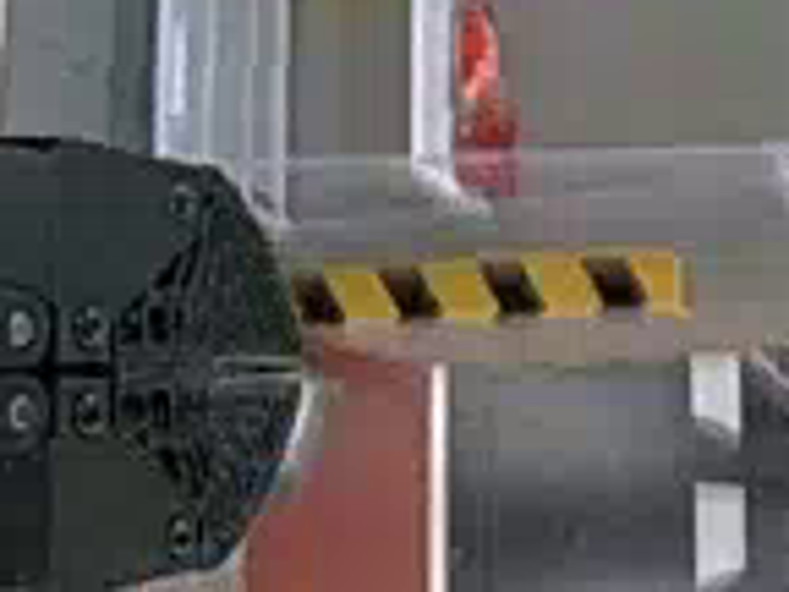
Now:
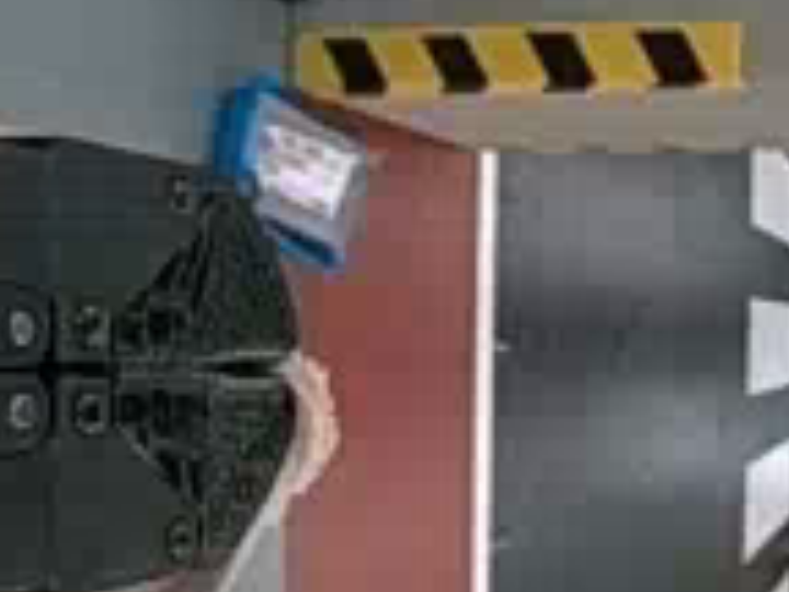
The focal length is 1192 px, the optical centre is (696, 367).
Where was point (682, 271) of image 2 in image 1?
[628, 465]
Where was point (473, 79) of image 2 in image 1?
[428, 308]
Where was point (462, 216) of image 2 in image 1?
[416, 432]
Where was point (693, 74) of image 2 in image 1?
[635, 294]
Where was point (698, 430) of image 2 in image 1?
out of view
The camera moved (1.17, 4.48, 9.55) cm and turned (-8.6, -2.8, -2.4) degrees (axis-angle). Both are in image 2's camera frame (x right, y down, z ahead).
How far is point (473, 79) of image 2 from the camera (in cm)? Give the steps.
Match in image 1: (428, 308)
Lens distortion: small
Corrected for the turn = (428, 308) rotated by (8.6, 2.8, 2.4) degrees = (491, 117)
Parallax in y = 117 - 79 = 38 px
Pixels from centre = 117 - 367 = -250 px
Depth = (focal length * move down - pixels from centre * move ahead) / parallax = (1192 * 4.48 - (-250) * 9.55) / 38 = (5340.16 - (-2387.5)) / 38 = 7727.66 / 38 = 203.4 cm
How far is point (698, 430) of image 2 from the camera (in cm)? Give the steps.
Match in image 1: out of view, so can't triangulate
Depth: about 544.2 cm
